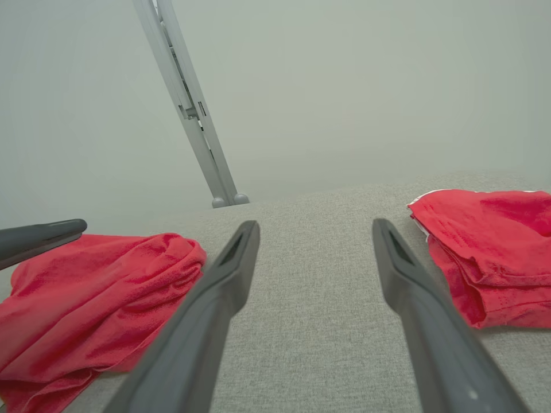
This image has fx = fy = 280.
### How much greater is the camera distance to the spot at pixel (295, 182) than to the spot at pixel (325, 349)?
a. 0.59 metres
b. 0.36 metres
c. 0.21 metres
a.

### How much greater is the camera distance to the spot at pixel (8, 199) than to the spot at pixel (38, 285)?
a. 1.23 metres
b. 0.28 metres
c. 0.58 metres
c.

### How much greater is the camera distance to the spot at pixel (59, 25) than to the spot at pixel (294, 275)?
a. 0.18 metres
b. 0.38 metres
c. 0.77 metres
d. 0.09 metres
b.

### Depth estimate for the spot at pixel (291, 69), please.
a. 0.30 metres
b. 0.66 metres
b.

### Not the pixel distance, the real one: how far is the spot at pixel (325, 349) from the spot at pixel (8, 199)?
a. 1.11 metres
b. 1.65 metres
a.

